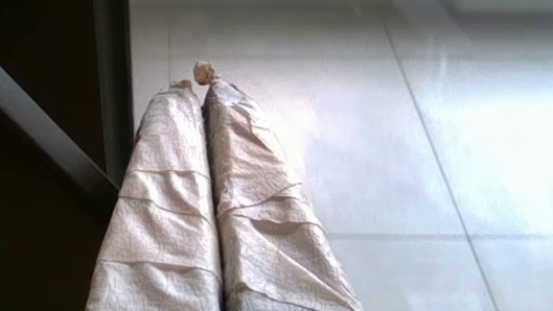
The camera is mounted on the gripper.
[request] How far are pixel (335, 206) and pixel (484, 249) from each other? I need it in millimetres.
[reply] Looks like 299 millimetres.
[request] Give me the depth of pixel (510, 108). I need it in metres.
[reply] Looks like 1.76 metres.
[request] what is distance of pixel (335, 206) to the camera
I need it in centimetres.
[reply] Estimated at 146 centimetres.
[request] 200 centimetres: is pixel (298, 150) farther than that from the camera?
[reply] No
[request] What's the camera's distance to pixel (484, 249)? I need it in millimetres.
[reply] It's 1450 millimetres away.
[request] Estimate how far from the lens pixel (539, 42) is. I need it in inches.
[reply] Somewhere near 77 inches.
